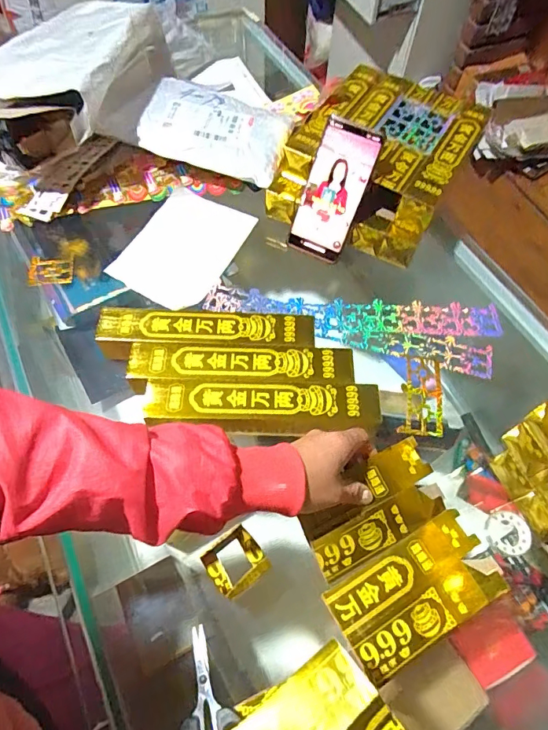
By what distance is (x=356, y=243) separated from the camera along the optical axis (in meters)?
0.581

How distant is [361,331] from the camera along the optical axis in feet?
1.744

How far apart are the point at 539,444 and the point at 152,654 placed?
0.423 metres

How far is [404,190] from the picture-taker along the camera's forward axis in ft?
1.688

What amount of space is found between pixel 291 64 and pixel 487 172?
757 mm

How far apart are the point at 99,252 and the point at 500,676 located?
2.682 ft

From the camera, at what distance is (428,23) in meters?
1.322

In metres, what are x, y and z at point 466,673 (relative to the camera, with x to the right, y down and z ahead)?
(0.201, 0.322, 0.448)

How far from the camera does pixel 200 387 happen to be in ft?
1.459

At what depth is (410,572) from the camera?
15.46 inches

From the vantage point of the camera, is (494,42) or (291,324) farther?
(494,42)

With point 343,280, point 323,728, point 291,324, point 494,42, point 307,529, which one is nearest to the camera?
point 323,728

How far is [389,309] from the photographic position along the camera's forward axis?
539mm

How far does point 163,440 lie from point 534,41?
155.4cm

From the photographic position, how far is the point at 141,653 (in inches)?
17.50

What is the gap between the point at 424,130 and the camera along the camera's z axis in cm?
56.9

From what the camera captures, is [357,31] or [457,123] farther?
[357,31]

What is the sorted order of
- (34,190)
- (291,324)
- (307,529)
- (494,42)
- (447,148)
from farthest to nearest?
1. (494,42)
2. (34,190)
3. (447,148)
4. (291,324)
5. (307,529)

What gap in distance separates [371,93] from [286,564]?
660 millimetres

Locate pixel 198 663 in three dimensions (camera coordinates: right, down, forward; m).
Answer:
(-0.062, 0.246, 0.358)

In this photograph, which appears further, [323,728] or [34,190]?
[34,190]

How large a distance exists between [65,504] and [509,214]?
1.334m

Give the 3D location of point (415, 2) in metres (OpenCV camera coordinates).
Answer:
(0.367, -0.937, 1.151)
